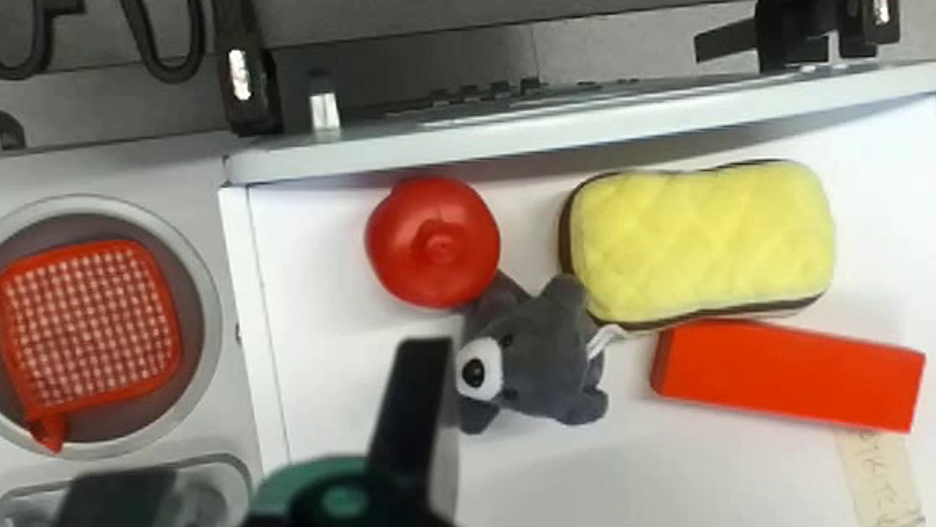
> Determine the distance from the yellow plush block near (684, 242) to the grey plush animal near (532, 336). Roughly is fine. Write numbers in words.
Five centimetres
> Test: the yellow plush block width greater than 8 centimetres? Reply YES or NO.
NO
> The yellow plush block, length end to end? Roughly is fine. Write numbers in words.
Nine centimetres
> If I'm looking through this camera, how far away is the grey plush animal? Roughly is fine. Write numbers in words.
Thirty-five centimetres
